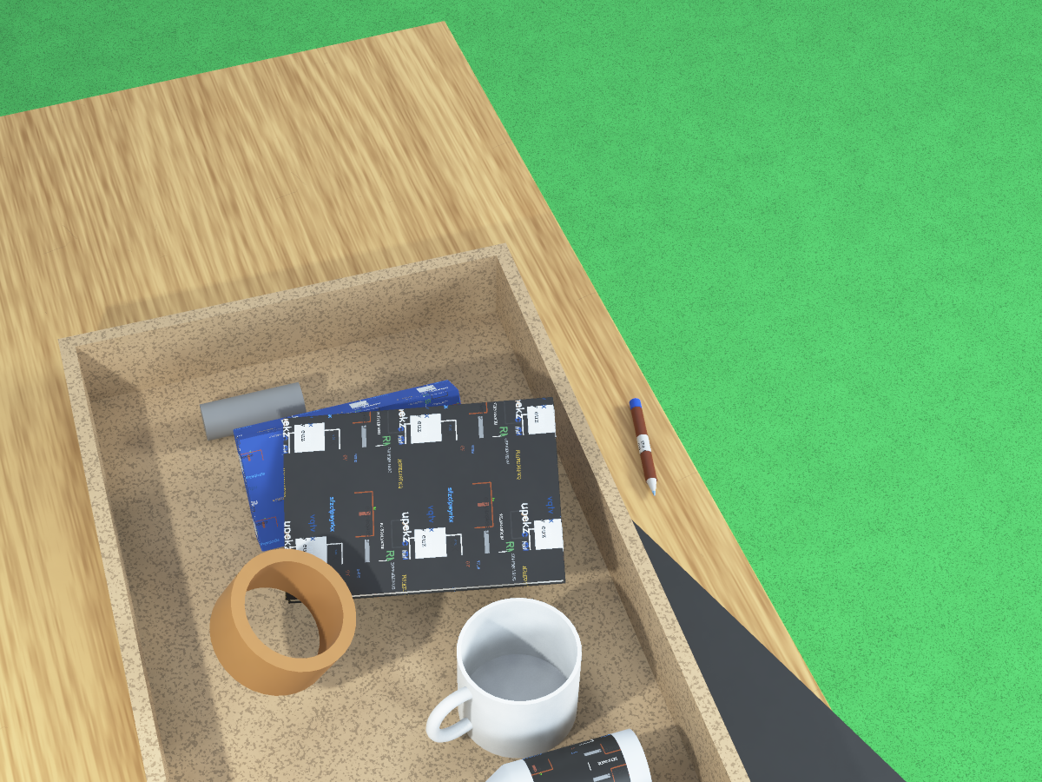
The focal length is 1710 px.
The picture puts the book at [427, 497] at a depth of 132 centimetres.
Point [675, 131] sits 315 centimetres from the camera.
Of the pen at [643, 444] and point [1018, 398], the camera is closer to the pen at [643, 444].
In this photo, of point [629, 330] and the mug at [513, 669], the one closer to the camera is the mug at [513, 669].
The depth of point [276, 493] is 137 centimetres.
